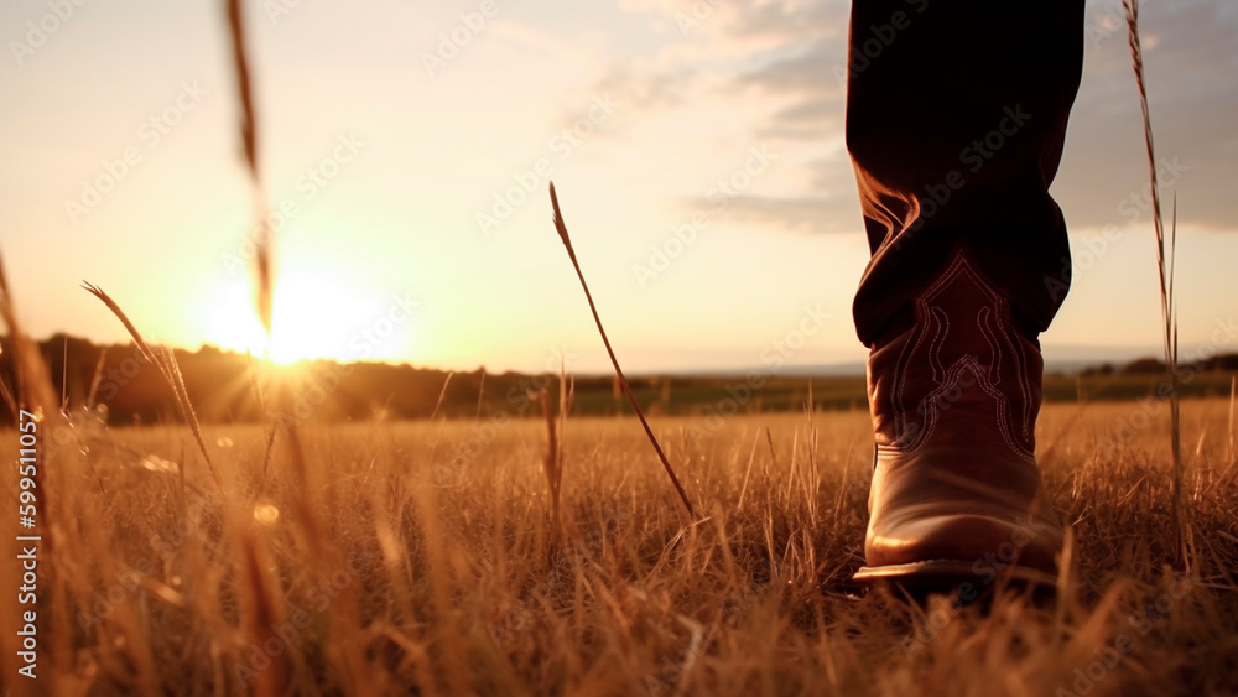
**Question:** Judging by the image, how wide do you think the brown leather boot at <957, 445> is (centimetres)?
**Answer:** About 11cm.

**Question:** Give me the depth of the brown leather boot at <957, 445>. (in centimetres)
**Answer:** About 67cm.

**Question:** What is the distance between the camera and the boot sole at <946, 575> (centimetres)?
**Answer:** About 54cm.

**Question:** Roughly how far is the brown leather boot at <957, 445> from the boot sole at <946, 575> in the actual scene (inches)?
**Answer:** About 6in.

